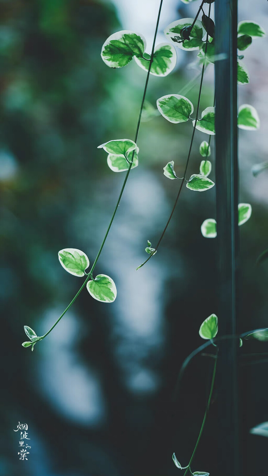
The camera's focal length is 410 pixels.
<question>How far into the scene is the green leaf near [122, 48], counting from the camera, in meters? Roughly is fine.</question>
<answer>0.34 m</answer>
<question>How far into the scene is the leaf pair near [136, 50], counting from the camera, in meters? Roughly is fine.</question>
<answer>0.34 m</answer>
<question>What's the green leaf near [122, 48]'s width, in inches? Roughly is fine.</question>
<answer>1 in</answer>
